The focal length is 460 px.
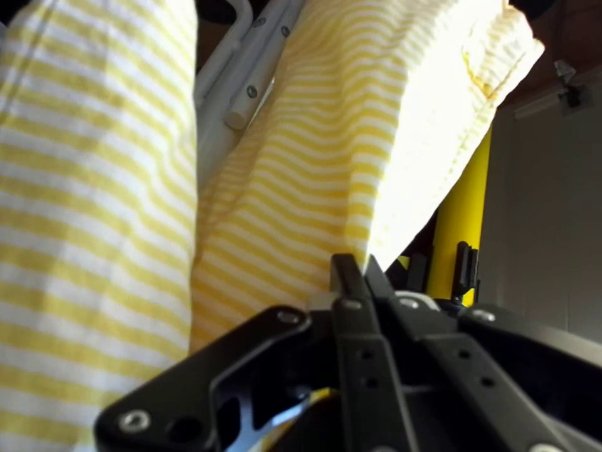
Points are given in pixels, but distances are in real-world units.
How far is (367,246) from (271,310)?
52mm

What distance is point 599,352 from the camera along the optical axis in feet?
0.357

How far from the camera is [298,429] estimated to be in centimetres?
8.7

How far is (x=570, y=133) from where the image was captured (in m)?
1.288

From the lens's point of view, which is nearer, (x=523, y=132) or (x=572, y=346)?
(x=572, y=346)

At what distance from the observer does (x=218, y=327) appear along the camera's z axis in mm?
161

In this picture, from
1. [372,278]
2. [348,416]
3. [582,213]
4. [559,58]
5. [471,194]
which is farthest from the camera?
[559,58]

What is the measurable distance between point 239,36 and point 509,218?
3.497 ft

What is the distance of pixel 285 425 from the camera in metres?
0.116

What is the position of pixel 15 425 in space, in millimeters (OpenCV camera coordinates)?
(-68, 47, 105)

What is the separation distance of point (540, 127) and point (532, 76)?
0.154 metres

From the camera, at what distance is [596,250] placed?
3.443 ft

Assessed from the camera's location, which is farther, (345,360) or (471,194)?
(471,194)

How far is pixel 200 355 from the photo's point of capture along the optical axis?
0.341ft

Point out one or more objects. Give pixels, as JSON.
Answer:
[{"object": "yellow-and-white striped towel", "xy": [283, 206]}]

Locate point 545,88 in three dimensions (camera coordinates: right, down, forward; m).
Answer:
(0.718, -0.405, 1.403)

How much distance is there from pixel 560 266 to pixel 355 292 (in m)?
1.114

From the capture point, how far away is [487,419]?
79 millimetres
